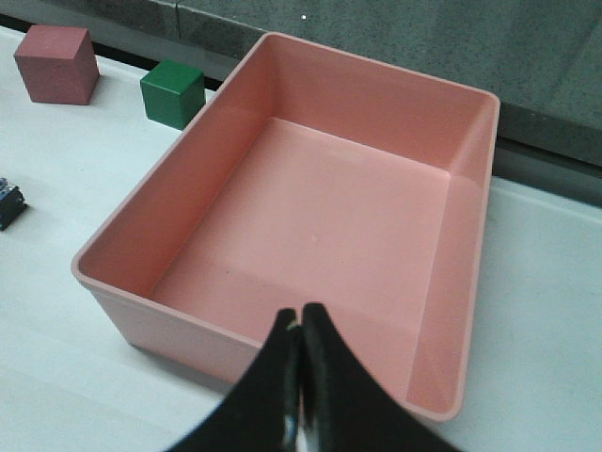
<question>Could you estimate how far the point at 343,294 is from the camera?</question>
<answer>395 mm</answer>
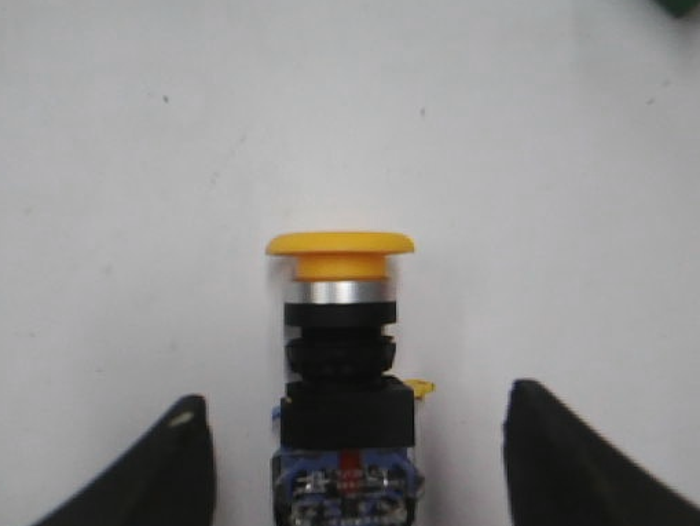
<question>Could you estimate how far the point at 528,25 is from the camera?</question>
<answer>204 mm</answer>
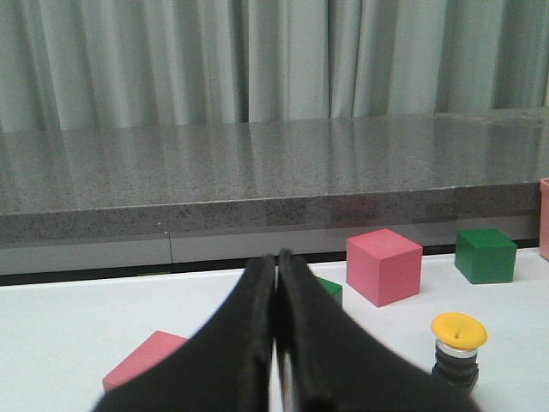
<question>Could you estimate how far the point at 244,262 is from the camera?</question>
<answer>557 mm</answer>
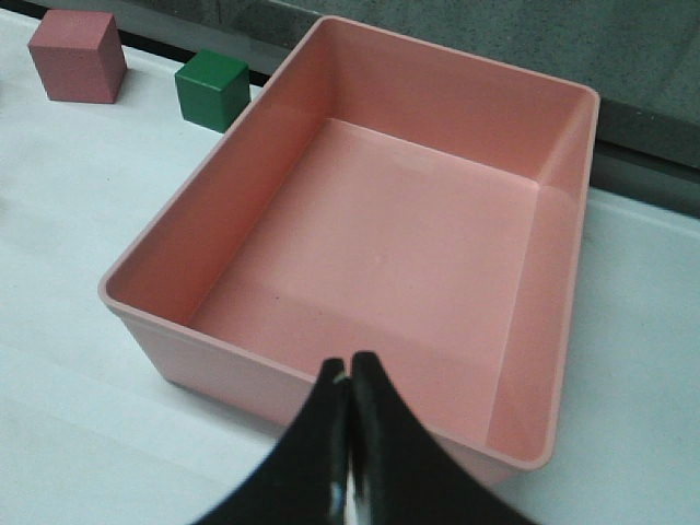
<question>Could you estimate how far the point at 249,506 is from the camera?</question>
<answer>64 mm</answer>
